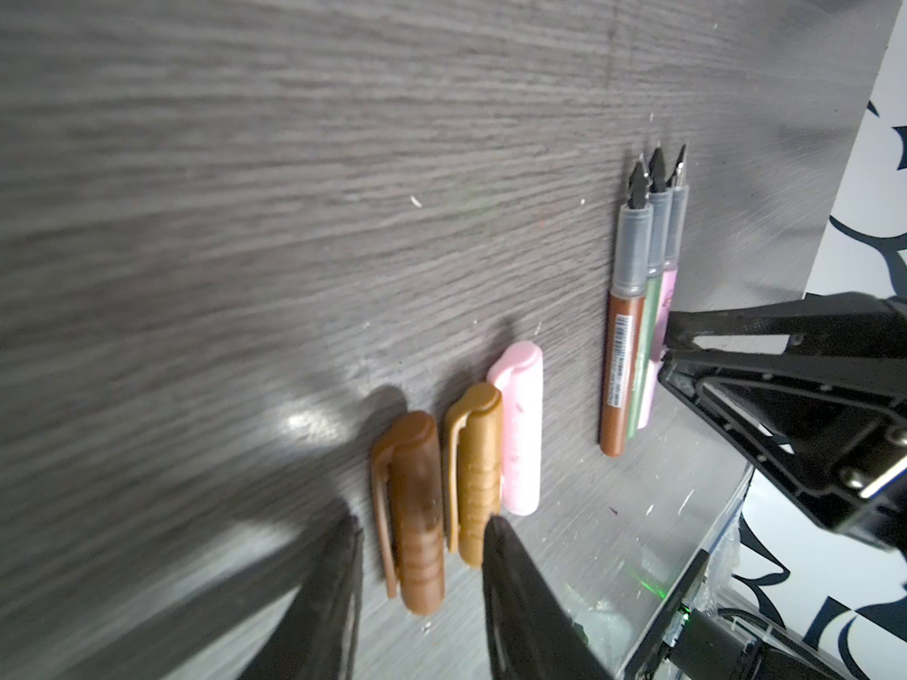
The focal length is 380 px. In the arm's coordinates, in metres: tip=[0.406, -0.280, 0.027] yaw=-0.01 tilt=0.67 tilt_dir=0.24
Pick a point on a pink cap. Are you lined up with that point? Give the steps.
Pink cap: at (519, 429)
Spot straight below the gripper: (410, 537)
Offset right in the image ≈ 0.041 m
Offset up in the image ≈ 0.014 m
Image right, in the arm's axes = (cos(yaw), sin(yaw)) = (cos(-0.01), sin(-0.01)) = (1.000, -0.010)
Image up, in the arm's axes = (-sin(yaw), cos(yaw)) = (0.010, 1.000)
Move = offset right × image right + offset up × image up = 0.041 × (1.000, -0.010) + 0.014 × (0.010, 1.000) = (0.041, 0.014) m
Target = tip + move = (0.406, -0.280) + (0.041, 0.014) = (0.447, -0.266) m
Length of the move = √(0.041² + 0.014²) = 0.043 m
Lined up (within 0.02 m)? 0.043 ≥ 0.02, so no
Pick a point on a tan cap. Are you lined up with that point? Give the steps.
Tan cap: at (475, 471)
Spot straight below the gripper: (410, 537)
Offset right in the image ≈ 0.023 m
Offset up in the image ≈ 0.008 m
Image right, in the arm's axes = (cos(yaw), sin(yaw)) = (cos(-0.01), sin(-0.01)) = (1.000, -0.010)
Image up, in the arm's axes = (-sin(yaw), cos(yaw)) = (0.010, 1.000)
Move = offset right × image right + offset up × image up = 0.023 × (1.000, -0.010) + 0.008 × (0.010, 1.000) = (0.023, 0.008) m
Target = tip + move = (0.406, -0.280) + (0.023, 0.008) = (0.429, -0.272) m
Length of the move = √(0.023² + 0.008²) = 0.024 m
Lined up (within 0.02 m)? 0.024 ≥ 0.02, so no
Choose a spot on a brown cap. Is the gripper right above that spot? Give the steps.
Brown cap: at (413, 471)
Spot straight below the gripper: (410, 537)
Offset right in the image ≈ 0.002 m
Offset up in the image ≈ 0.018 m
Image right, in the arm's axes = (cos(yaw), sin(yaw)) = (cos(-0.01), sin(-0.01)) = (1.000, -0.010)
Image up, in the arm's axes = (-sin(yaw), cos(yaw)) = (0.010, 1.000)
Move = offset right × image right + offset up × image up = 0.002 × (1.000, -0.010) + 0.018 × (0.010, 1.000) = (0.002, 0.018) m
Target = tip + move = (0.406, -0.280) + (0.002, 0.018) = (0.408, -0.262) m
Length of the move = √(0.002² + 0.018²) = 0.018 m
Lined up (within 0.02 m)? 0.018 < 0.02, so yes
